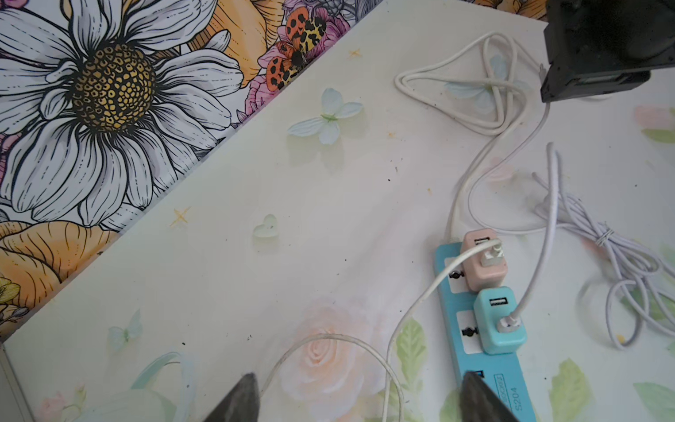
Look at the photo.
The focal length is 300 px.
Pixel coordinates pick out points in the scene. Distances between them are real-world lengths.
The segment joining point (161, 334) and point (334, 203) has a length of 9.6 inches.
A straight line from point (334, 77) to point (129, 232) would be 15.0 inches long.
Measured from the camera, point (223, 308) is 13.9 inches away.
